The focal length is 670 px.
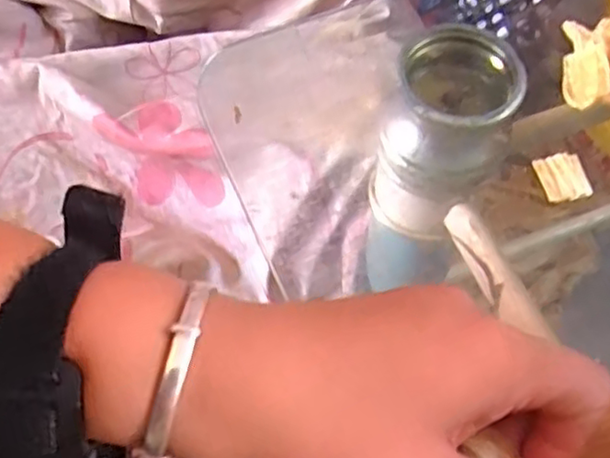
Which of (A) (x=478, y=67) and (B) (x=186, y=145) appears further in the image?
(B) (x=186, y=145)

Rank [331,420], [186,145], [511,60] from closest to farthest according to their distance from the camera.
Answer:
[331,420], [511,60], [186,145]

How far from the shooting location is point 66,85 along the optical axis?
0.63 m

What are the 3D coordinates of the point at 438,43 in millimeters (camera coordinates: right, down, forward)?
(80, -110, 395)

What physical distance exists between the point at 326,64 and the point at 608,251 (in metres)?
0.44

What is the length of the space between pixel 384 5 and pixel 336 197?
0.24 metres

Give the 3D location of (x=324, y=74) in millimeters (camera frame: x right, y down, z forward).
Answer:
(21, -161, 696)

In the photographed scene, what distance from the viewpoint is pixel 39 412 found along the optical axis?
185 mm

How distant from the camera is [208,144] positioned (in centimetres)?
59.3

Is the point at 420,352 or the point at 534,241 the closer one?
the point at 420,352

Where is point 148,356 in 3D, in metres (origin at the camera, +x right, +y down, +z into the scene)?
(-0.044, 0.036, 0.186)

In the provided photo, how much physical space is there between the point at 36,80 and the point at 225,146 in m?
0.21

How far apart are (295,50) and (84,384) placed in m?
0.56

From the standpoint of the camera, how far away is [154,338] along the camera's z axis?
0.19 meters

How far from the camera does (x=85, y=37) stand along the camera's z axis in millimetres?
767

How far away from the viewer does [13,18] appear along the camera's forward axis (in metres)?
0.74

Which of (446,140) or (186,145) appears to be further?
(186,145)

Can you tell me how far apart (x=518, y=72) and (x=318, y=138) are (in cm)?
22.5

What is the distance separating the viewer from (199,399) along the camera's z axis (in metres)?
0.18

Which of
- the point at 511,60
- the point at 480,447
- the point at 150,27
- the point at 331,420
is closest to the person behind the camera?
the point at 331,420

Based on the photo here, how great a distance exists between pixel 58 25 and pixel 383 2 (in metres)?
0.37

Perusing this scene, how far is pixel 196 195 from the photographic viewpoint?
640 mm

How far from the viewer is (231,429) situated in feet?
0.61
